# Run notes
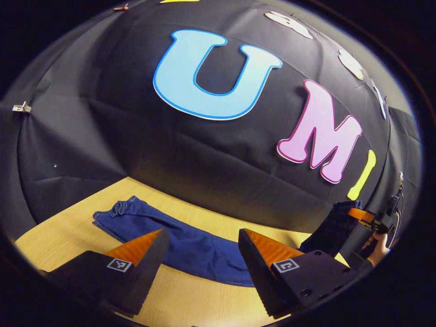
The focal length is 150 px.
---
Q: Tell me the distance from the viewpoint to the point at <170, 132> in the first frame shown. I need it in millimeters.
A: ~397 millimetres
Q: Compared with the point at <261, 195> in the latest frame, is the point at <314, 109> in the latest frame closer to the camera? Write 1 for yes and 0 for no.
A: 1
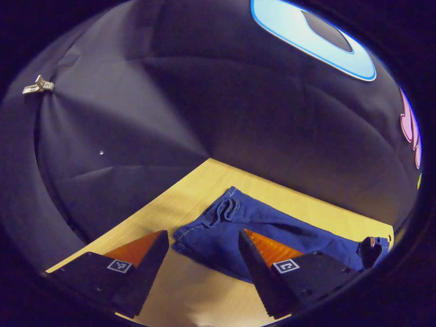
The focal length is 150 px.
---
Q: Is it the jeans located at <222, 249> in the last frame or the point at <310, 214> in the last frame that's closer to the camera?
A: the jeans located at <222, 249> in the last frame
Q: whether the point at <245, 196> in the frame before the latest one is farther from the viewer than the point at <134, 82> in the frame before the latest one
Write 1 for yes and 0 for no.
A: 1
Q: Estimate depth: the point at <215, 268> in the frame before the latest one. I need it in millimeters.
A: ~275 millimetres
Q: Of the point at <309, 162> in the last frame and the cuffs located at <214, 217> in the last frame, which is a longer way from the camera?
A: the point at <309, 162> in the last frame
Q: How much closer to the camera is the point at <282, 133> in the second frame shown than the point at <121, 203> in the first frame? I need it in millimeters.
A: 51 millimetres
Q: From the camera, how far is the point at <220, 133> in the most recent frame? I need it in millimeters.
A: ~351 millimetres
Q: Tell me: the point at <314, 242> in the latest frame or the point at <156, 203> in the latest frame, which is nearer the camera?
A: the point at <314, 242> in the latest frame
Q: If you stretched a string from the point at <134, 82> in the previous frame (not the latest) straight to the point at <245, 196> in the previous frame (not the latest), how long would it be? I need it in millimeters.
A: ~567 millimetres
